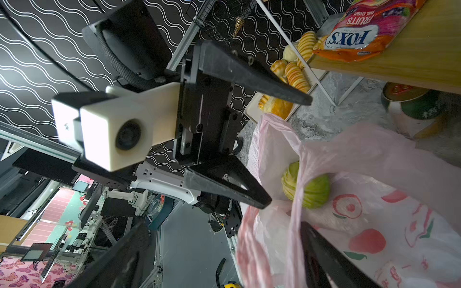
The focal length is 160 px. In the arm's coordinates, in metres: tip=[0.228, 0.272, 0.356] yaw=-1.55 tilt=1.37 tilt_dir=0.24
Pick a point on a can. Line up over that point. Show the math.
Can: at (407, 111)
Where the gripper would land: (375, 284)
Error right in the image ~ 0.170 m
Error up in the image ~ 0.174 m
Image right, in the arm's axes = (cos(yaw), sin(yaw)) = (cos(-1.55), sin(-1.55)) = (0.021, -1.000)
Image up, in the arm's axes = (-sin(yaw), cos(yaw)) = (1.000, 0.021)
Move = error right * image right + error up * image up = 0.170 * (0.021, -1.000) + 0.174 * (1.000, 0.021) = (0.178, -0.166) m
New position = tip + move = (0.228, 0.272) + (0.178, -0.166) = (0.406, 0.106) m
Distance to move = sqrt(0.178**2 + (-0.166)**2) = 0.243 m
Lined up before moving (within 0.02 m)? 0.243 >= 0.02, so no
